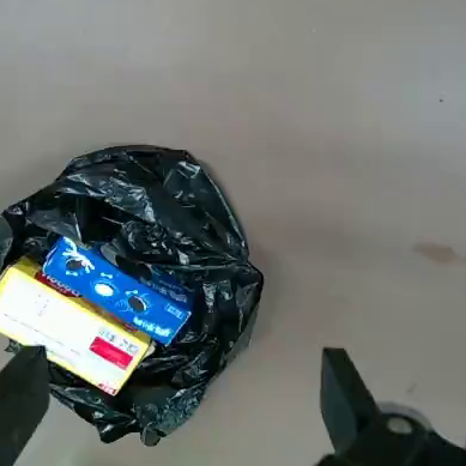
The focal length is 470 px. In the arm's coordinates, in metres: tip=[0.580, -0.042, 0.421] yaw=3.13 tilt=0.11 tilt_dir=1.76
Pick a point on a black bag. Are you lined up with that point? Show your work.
Black bag: pixel (187, 211)
Where the gripper would land: (202, 169)
Offset right in the image ~ -0.016 m
Offset up in the image ~ -0.036 m
Image right, in the arm's axes = (cos(yaw), sin(yaw)) = (cos(3.13), sin(3.13)) = (-1.000, 0.012)
Image up, in the arm's axes = (-sin(yaw), cos(yaw)) = (-0.012, -1.000)
Move = offset right * image right + offset up * image up = -0.016 * (-1.000, 0.012) + (-0.036) * (-0.012, -1.000) = (0.016, 0.036) m
Goal = tip + move = (0.580, -0.042) + (0.016, 0.036) = (0.596, -0.006) m
Length of the move = sqrt(0.016**2 + 0.036**2) = 0.039 m
Lined up (within 0.02 m)? 0.039 >= 0.02, so no
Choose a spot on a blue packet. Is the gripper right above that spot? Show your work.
Blue packet: pixel (120, 288)
Where the gripper would land: (202, 169)
Offset right in the image ~ -0.098 m
Offset up in the image ~ -0.135 m
Image right, in the arm's axes = (cos(yaw), sin(yaw)) = (cos(3.13), sin(3.13)) = (-1.000, 0.012)
Image up, in the arm's axes = (-sin(yaw), cos(yaw)) = (-0.012, -1.000)
Move = offset right * image right + offset up * image up = -0.098 * (-1.000, 0.012) + (-0.135) * (-0.012, -1.000) = (0.100, 0.134) m
Goal = tip + move = (0.580, -0.042) + (0.100, 0.134) = (0.680, 0.092) m
Length of the move = sqrt(0.100**2 + 0.134**2) = 0.167 m
Lined up (within 0.02 m)? 0.167 >= 0.02, so no
